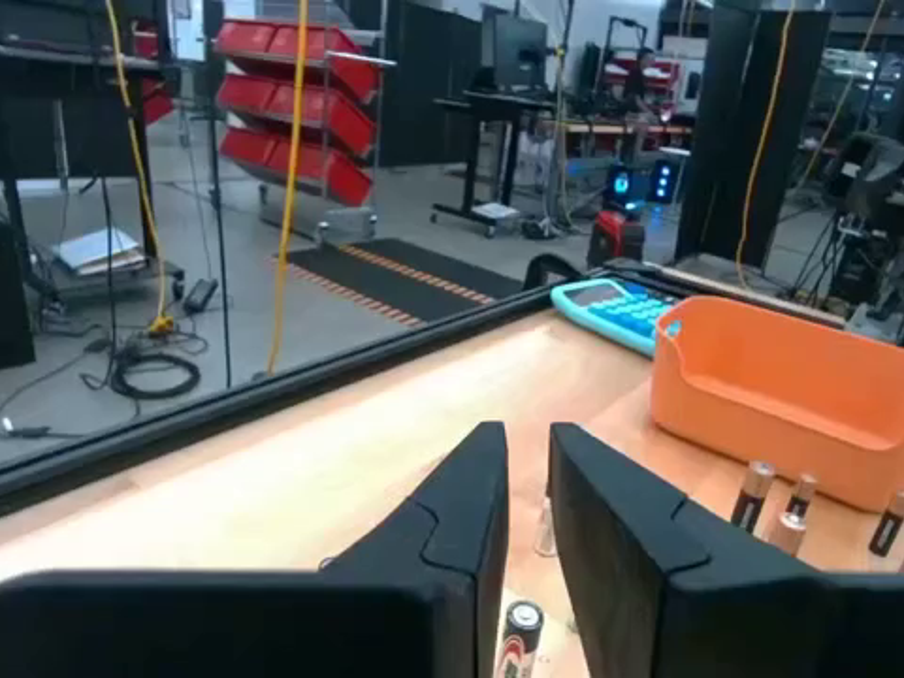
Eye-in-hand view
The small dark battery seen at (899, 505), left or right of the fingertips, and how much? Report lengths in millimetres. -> 236 mm right
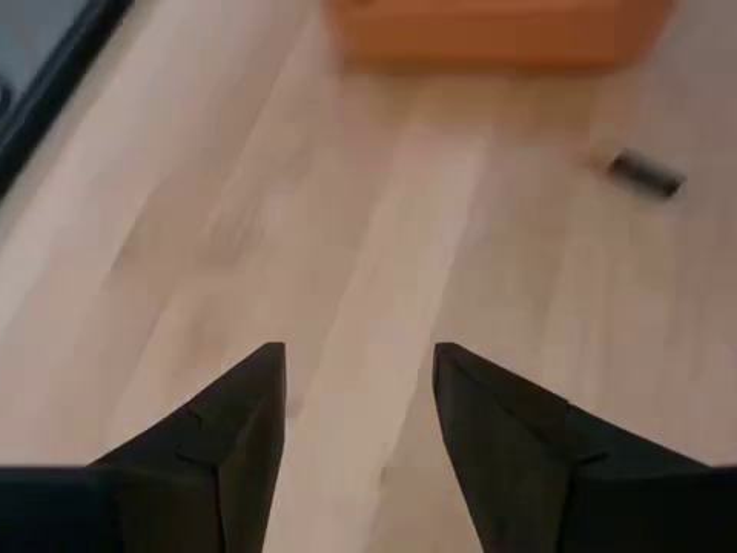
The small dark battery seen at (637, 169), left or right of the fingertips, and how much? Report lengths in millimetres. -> 145 mm right
